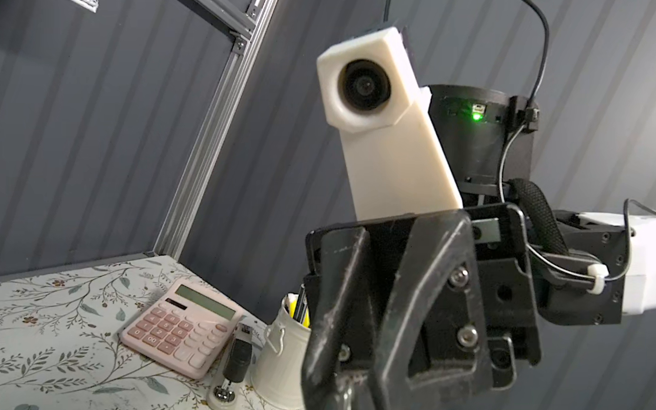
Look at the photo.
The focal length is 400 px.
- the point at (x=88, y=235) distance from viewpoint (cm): 67.6
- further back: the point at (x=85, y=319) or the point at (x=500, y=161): point at (x=85, y=319)
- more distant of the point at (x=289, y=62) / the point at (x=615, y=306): point at (x=289, y=62)
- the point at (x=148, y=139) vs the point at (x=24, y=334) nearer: point at (x=24, y=334)
